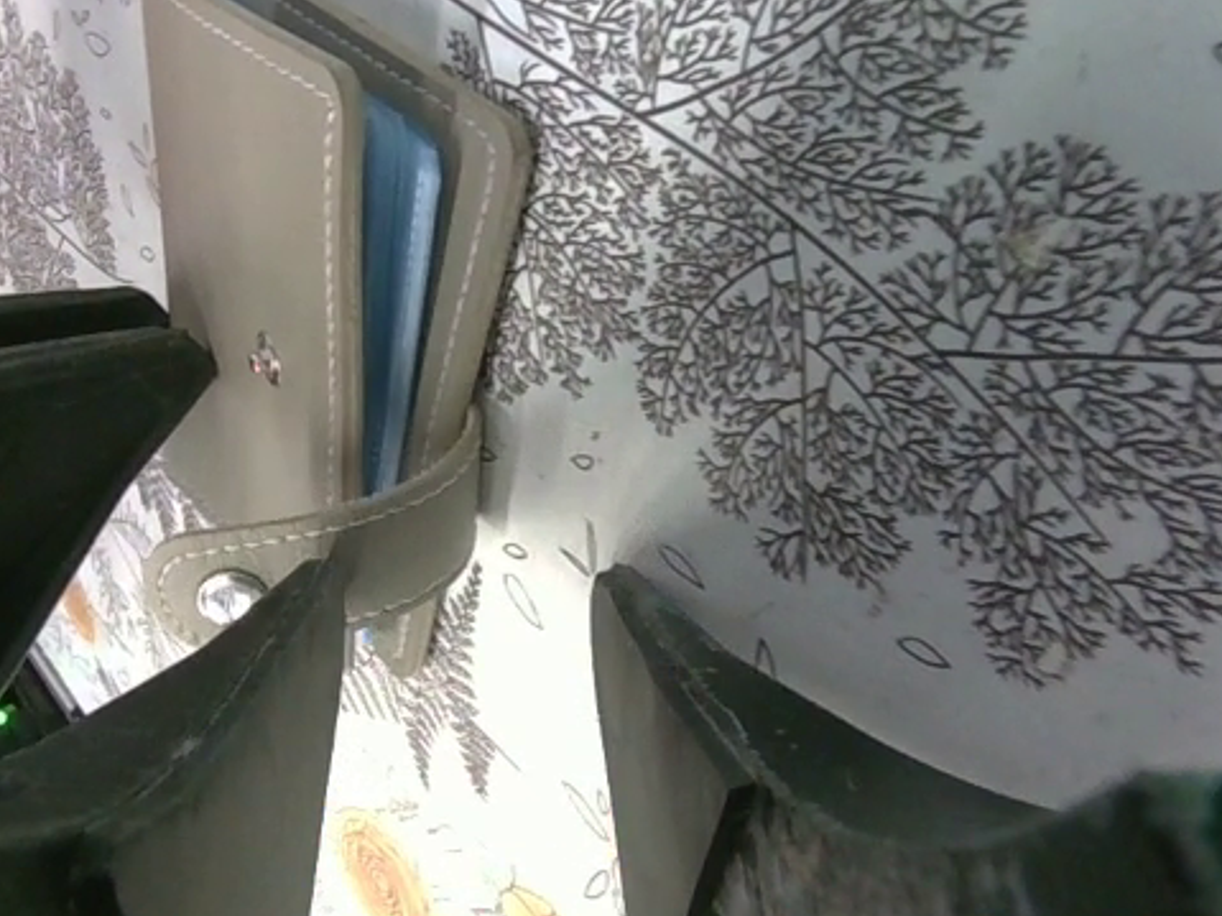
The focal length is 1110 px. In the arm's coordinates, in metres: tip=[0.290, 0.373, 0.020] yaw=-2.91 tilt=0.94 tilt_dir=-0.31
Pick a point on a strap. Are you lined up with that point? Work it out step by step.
Strap: pixel (399, 534)
Where the gripper would land if lowered vertically: (558, 545)
Error right in the picture: about -0.011 m
Error up in the picture: about 0.005 m
Picture right, in the arm's axes = (cos(yaw), sin(yaw)) = (cos(-2.91), sin(-2.91)) = (-0.973, -0.230)
Picture up, in the arm's axes = (-sin(yaw), cos(yaw)) = (0.230, -0.973)
Move = error right * picture right + error up * picture up = -0.011 * (-0.973, -0.230) + 0.005 * (0.230, -0.973) = (0.012, -0.002) m
Goal = tip + move = (0.290, 0.373) + (0.012, -0.002) = (0.302, 0.371) m
Distance to move = sqrt(0.012^2 + (-0.002)^2) = 0.012 m
Lined up (within 0.02 m)? 0.012 < 0.02, so yes
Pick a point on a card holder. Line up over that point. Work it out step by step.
Card holder: pixel (271, 67)
Where the gripper would land if lowered vertically: (558, 545)
Error right in the picture: about -0.034 m
Error up in the picture: about 0.064 m
Picture right, in the arm's axes = (cos(yaw), sin(yaw)) = (cos(-2.91), sin(-2.91)) = (-0.973, -0.230)
Picture up, in the arm's axes = (-sin(yaw), cos(yaw)) = (0.230, -0.973)
Move = error right * picture right + error up * picture up = -0.034 * (-0.973, -0.230) + 0.064 * (0.230, -0.973) = (0.048, -0.054) m
Goal = tip + move = (0.290, 0.373) + (0.048, -0.054) = (0.338, 0.319) m
Distance to move = sqrt(0.048^2 + (-0.054)^2) = 0.072 m
Lined up to begin with (within 0.02 m)? 0.072 >= 0.02, so no
